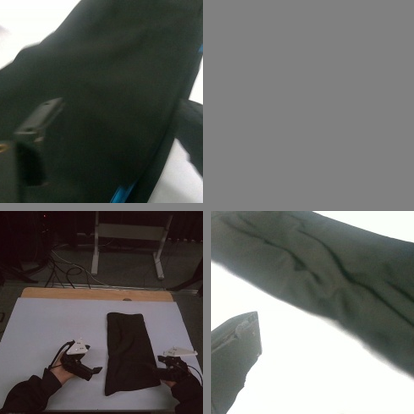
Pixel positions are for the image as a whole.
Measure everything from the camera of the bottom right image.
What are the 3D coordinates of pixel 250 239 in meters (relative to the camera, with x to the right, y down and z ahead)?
(-0.084, -0.100, 0.261)

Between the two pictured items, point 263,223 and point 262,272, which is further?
point 263,223

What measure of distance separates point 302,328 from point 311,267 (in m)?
0.090

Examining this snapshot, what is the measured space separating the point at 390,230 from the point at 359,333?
0.729ft

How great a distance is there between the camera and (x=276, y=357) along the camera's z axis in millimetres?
165

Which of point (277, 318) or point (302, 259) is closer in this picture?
point (277, 318)

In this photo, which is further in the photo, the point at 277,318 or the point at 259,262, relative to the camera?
the point at 259,262

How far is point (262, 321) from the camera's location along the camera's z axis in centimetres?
18.8

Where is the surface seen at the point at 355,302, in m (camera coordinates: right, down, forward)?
(0.048, -0.012, 0.203)

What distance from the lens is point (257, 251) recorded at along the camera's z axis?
9.75 inches

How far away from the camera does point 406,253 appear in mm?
257

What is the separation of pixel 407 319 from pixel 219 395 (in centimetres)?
18.7

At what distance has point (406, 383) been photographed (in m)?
0.151

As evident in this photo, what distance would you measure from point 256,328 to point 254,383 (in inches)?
3.44

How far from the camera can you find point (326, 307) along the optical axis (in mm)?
197

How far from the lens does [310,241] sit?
0.272m

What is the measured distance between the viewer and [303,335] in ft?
0.587
